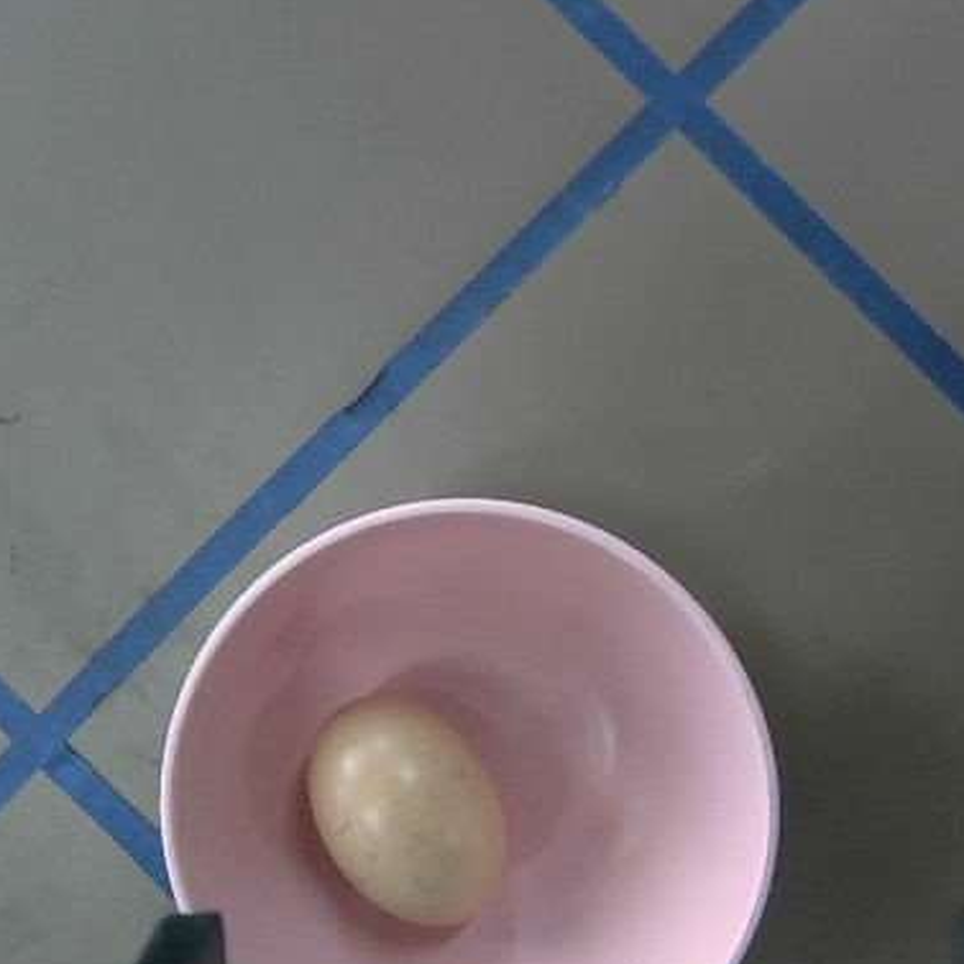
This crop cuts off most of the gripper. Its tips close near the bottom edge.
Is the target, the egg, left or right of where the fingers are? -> left
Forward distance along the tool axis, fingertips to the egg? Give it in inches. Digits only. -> 5
